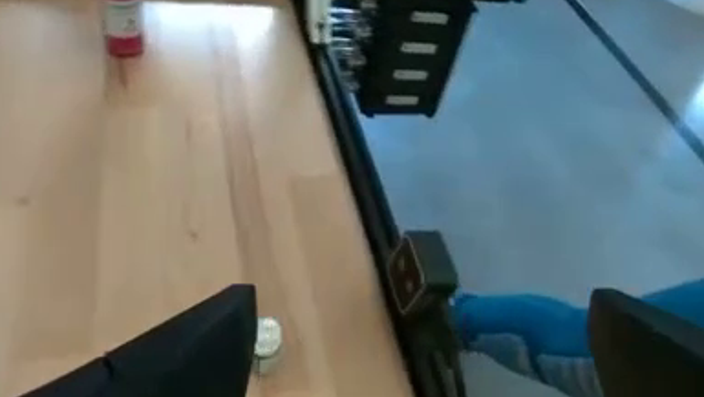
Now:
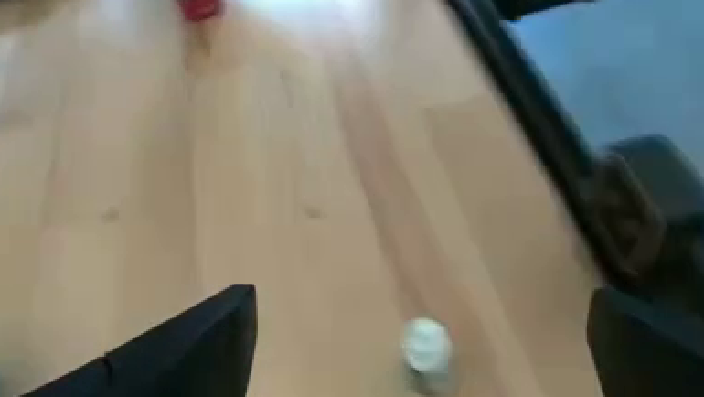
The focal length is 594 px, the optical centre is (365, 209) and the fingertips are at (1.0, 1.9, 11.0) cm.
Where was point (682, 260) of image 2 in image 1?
[434, 310]
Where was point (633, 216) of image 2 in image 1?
[411, 279]
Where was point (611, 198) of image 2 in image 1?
[401, 265]
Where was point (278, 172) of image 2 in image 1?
[171, 199]
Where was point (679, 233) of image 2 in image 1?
[436, 296]
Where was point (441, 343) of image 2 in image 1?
[277, 336]
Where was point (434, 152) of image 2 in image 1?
[291, 209]
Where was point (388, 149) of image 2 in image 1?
[258, 199]
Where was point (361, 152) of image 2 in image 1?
[237, 197]
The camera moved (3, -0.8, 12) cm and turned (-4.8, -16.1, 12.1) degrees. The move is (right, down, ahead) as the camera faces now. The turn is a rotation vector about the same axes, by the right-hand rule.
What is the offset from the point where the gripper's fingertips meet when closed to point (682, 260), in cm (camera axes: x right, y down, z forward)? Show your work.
In image 1: (434, 310)
Lens distortion: small
Corrected for the turn = (434, 310) rotated by (4.8, 16.1, -12.1) degrees = (627, 229)
Parallax in x = 627 - 682 = -55 px
Pixels from centre = 627 - 365 = 262 px
Depth = (focal length * move right - pixels from centre * move ahead) / parallax = (594 * 3 - 262 * 12) / (-55) = (1782 - 3144) / (-55) = -1362 / (-55) = 24.8 cm
Right of the camera = (x - centre x) * depth / focal length = (682 - 365) * 24.8 / 594 = 13.2 cm
Down from the camera = (y - centre y) * depth / focal length = (260 - 209) * 24.8 / 594 = 2.1 cm
From the fingertips = (right, down, depth) - fingertips = (13.2, 2.1, 24.8) - (1.0, 1.9, 11.0) = (12.2, 0.2, 13.8) cm
Would the fingertips close on that exact spot? no
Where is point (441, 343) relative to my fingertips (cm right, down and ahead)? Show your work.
In image 1: (277, 336)
Lens distortion: small
Corrected for the turn = (277, 336) rotated by (4.8, 16.1, -12.1) degrees = (467, 283)
Parallax in y = 283 - 343 = -60 px
Pixels from centre = 283 - 209 = 74 px
Depth = (focal length * move down - pixels from centre * move ahead) / parallax = (594 * (-0.8) - 74 * 12) / (-60) = (-475.2 - 888) / (-60) = -1363.2 / (-60) = 22.7 cm
Right of the camera = (x - centre x) * depth / focal length = (441 - 365) * 22.7 / 594 = 2.9 cm
Down from the camera = (y - centre y) * depth / focal length = (343 - 209) * 22.7 / 594 = 5.1 cm
From the fingertips = (right, down, depth) - fingertips = (2.9, 5.1, 22.7) - (1.0, 1.9, 11.0) = (1.9, 3.2, 11.7) cm
Would the fingertips close on that exact spot? no
